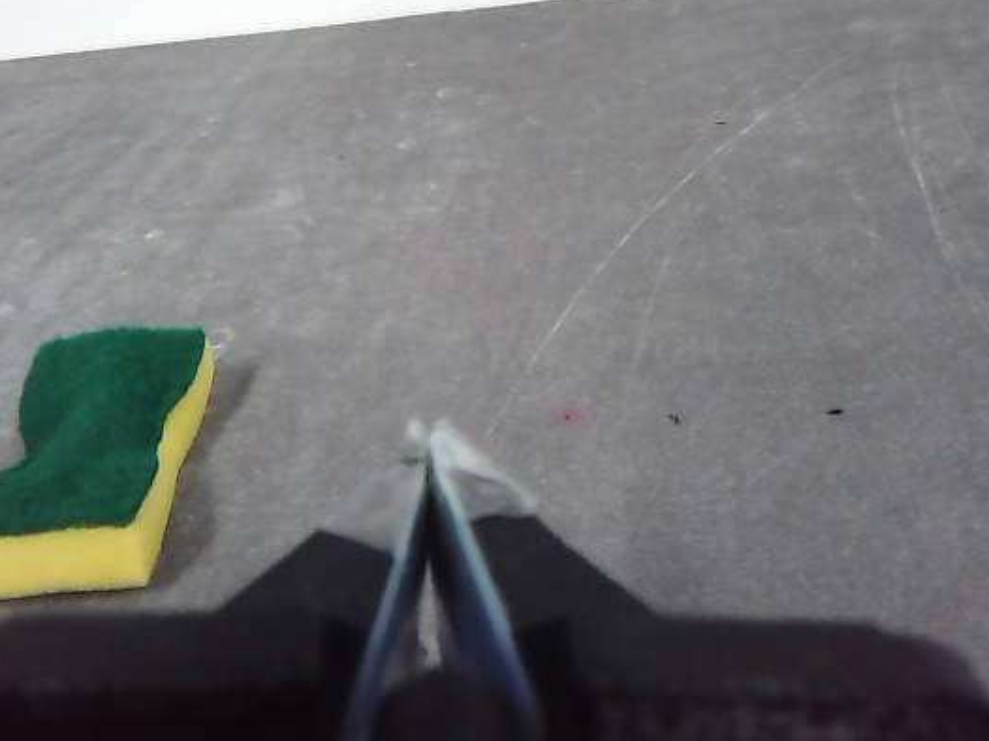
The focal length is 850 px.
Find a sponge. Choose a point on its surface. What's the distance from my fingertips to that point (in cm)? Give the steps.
Where the fingertips would meet: at (429, 451), depth ≈ 13.4 cm
Sponge: at (70, 520), depth ≈ 24.7 cm
Ahead = object depth - fingertip depth = 24.7 - 13.4 = 11.3 cm
Right of the fingertips ≈ -10.4 cm
Down from the fingertips ≈ 4.2 cm
Straight-line distance = √(ahead² + right² + down²) = √(11.3² + (-10.4)² + 4.2²) = 15.9 cm
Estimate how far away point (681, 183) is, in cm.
43.6
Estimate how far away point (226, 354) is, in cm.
36.7
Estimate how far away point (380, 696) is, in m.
0.087
